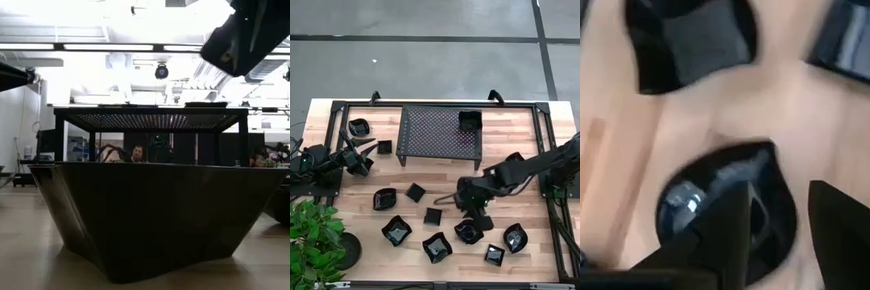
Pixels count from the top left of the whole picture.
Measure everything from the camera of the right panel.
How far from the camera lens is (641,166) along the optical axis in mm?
264

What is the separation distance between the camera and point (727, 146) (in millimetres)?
238

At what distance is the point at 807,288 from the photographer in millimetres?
220

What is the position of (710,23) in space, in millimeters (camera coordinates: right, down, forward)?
(-10, -85, 242)

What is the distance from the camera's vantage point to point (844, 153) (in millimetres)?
222

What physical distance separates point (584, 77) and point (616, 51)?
0.110ft

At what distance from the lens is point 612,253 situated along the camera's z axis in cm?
26.3

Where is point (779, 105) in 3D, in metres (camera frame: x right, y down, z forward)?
(0.038, -0.027, 0.239)

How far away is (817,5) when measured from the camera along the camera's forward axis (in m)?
0.238

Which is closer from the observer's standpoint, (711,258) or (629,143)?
(711,258)

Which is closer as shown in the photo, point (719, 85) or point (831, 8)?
point (831, 8)

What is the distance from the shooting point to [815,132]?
229 millimetres

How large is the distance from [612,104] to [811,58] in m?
0.155

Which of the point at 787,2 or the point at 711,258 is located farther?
the point at 787,2

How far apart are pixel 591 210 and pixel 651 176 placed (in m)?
0.055

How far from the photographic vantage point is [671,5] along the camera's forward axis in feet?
0.823

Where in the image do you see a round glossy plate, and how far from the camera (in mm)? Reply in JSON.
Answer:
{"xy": [774, 246], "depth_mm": 210}

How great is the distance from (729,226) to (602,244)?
22.0 cm
